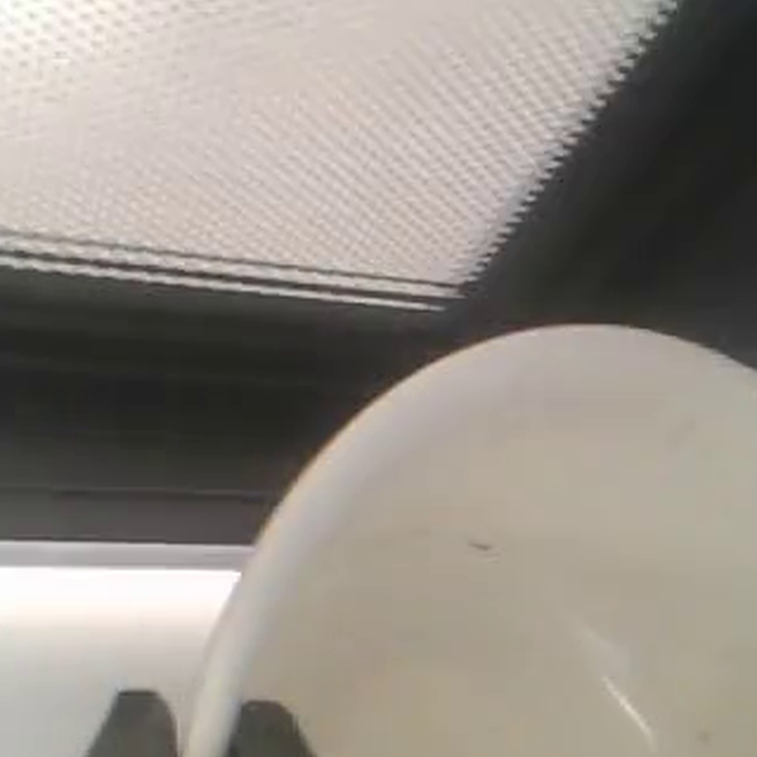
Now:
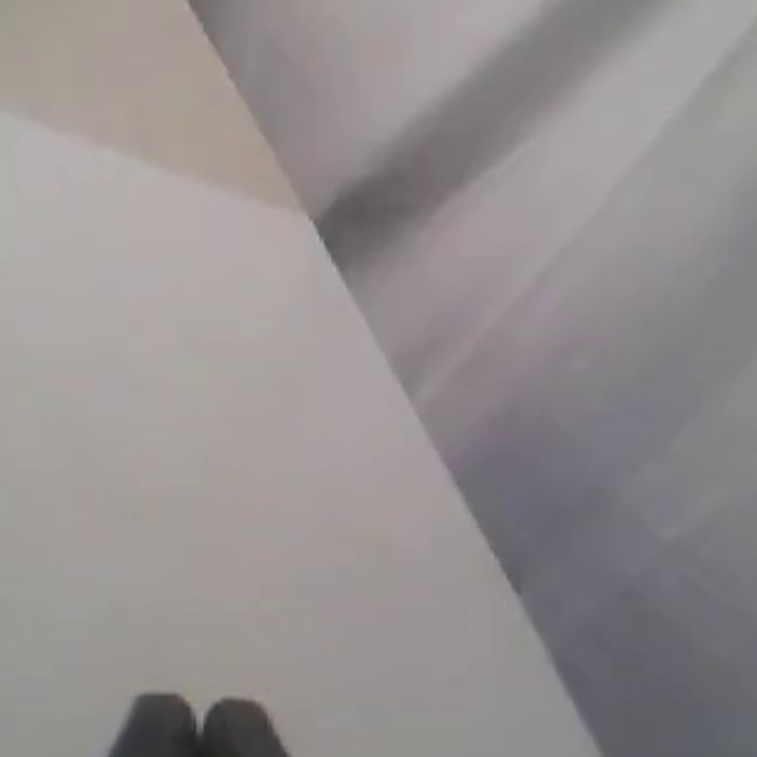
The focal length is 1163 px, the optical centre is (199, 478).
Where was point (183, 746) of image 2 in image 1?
on the gripper
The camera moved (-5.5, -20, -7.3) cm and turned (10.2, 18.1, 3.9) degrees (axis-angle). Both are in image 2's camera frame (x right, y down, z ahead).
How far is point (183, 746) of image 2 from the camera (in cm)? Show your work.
In image 1: it moves with the camera, so can't triangulate
Depth ≈ 10.6 cm
